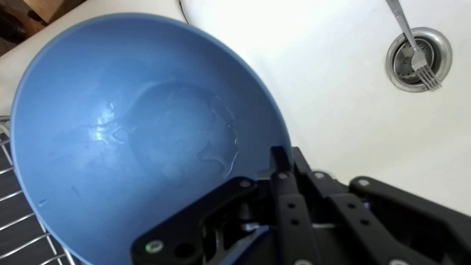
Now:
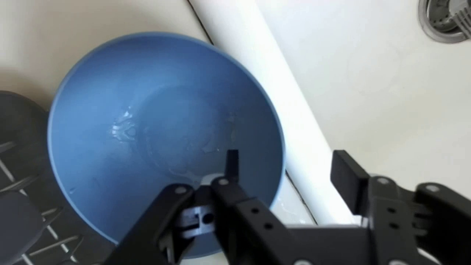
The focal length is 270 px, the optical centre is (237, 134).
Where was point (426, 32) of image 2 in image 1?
[393, 82]
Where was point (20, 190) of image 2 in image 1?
hidden
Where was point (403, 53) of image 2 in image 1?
[375, 98]
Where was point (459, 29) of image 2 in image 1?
[421, 82]
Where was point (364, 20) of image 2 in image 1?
[341, 71]
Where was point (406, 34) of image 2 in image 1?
[376, 83]
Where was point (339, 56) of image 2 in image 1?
[322, 97]
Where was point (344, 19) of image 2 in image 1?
[326, 69]
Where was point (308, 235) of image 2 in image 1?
on the gripper
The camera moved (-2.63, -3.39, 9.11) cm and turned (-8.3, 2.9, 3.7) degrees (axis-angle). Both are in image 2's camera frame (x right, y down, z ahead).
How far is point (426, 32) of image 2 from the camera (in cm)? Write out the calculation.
Match in image 1: (393, 82)
Lens distortion: small
With the camera's turn undone = (393, 82) rotated by (8.3, -2.9, -3.7) degrees = (376, 32)
Parallax in x = 376 - 426 = -50 px
Pixels from centre = 376 - 237 = 139 px
Depth = (focal length · move right - pixels from centre · move ahead) / parallax = (270 · (-2.63) - 139 · 9.11) / (-50) = (-710.1 - 1266.29) / (-50) = -1976.39 / (-50) = 39.5 cm
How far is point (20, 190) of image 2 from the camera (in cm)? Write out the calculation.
Match in image 1: hidden, so can't triangulate
Depth by eye ≈ 21.9 cm
